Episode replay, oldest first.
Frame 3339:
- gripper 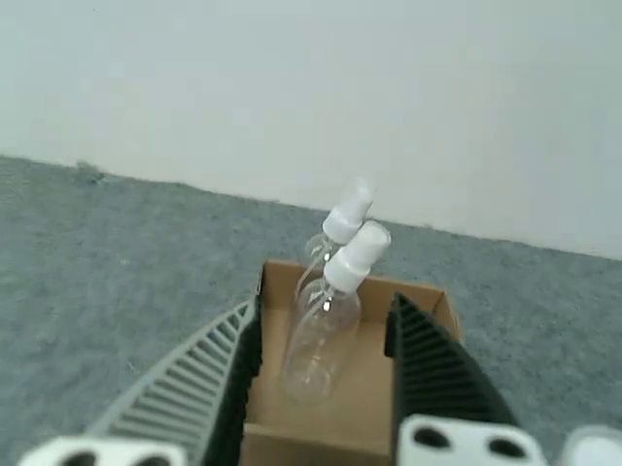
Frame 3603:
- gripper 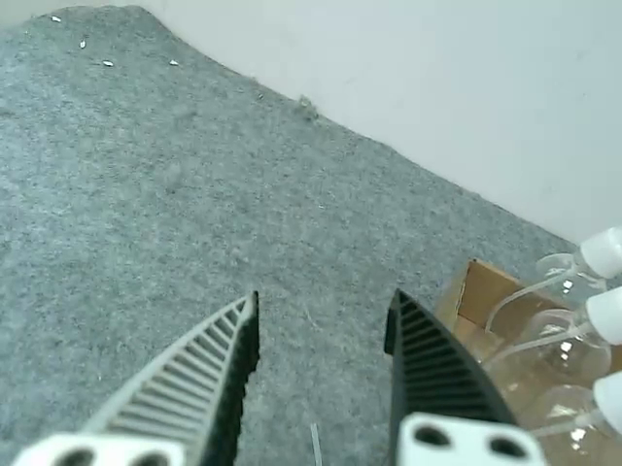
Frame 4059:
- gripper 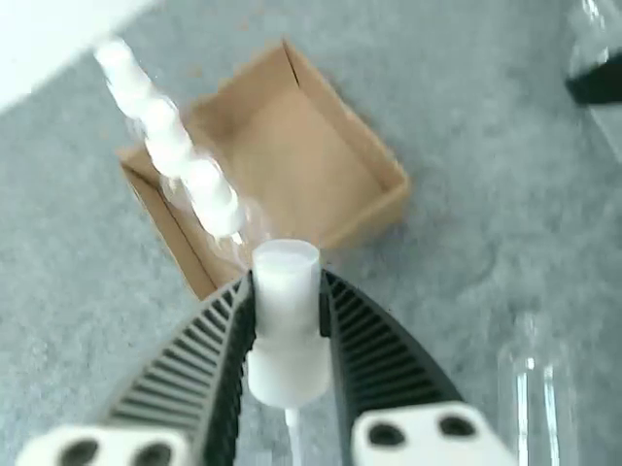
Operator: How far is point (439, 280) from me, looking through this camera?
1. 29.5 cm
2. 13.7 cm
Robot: 1. 29.5 cm
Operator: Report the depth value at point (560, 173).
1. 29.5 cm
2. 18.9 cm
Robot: 1. 29.5 cm
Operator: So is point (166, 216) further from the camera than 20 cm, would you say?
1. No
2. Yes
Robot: 2. Yes
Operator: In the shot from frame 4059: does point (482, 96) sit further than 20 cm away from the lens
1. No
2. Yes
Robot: 2. Yes
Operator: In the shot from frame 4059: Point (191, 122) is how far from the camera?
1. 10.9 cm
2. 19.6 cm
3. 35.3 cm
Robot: 3. 35.3 cm
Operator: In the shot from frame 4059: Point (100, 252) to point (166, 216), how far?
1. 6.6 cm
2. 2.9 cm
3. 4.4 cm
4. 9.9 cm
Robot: 1. 6.6 cm
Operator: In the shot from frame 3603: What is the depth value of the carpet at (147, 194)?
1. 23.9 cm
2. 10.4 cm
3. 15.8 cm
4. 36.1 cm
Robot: 4. 36.1 cm
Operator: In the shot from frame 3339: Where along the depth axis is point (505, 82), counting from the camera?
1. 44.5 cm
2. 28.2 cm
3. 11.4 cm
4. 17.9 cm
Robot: 1. 44.5 cm
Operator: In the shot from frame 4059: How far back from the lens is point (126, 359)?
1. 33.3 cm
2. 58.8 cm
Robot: 1. 33.3 cm
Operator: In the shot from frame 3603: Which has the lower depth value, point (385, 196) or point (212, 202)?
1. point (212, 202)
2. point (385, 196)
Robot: 1. point (212, 202)
